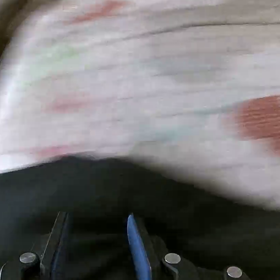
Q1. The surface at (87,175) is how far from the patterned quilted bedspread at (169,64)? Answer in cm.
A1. 13.2

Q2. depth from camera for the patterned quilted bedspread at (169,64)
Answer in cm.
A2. 19.8

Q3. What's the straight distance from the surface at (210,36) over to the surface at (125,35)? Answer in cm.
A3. 10.0

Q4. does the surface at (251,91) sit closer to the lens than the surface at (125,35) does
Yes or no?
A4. yes

